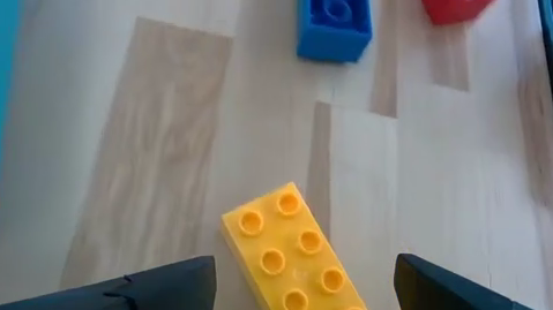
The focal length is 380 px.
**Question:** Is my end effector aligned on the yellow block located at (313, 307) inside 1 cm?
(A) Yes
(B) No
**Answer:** B

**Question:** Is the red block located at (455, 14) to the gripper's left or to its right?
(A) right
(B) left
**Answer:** A

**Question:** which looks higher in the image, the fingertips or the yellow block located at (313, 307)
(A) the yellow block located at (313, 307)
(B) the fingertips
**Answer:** B

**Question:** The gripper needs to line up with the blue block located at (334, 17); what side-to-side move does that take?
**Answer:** Right: 1.8 cm

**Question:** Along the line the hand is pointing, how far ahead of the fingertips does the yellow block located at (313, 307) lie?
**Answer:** 1.6 cm

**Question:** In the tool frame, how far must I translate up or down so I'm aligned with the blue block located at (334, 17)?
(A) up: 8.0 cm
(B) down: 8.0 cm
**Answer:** A

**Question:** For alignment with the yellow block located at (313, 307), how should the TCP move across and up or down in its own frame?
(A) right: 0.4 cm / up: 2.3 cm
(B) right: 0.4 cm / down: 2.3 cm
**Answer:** B

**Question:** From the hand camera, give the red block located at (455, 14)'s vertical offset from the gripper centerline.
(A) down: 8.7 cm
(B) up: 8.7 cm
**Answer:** B

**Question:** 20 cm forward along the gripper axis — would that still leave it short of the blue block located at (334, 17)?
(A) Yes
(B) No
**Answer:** B

